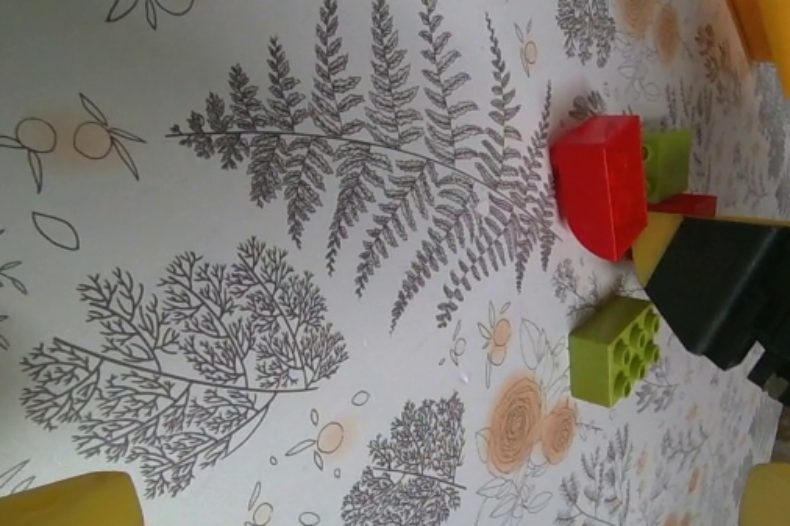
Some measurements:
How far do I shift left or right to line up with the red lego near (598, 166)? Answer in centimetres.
5.8 cm to the right.
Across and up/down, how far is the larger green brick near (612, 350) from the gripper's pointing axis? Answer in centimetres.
7.5 cm to the right, 6.9 cm down.
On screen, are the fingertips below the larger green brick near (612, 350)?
Yep.
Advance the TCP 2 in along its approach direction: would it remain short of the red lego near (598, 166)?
Yep.
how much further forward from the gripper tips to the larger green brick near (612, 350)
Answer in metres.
0.147 m.
